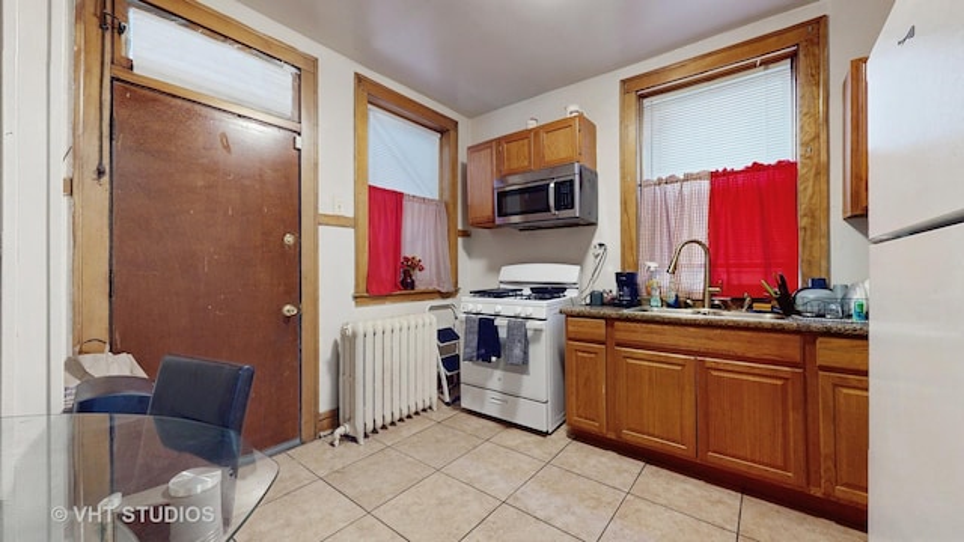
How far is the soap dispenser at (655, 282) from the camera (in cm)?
247.5
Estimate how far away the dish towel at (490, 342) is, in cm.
256.8
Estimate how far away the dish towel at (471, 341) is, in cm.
264.1
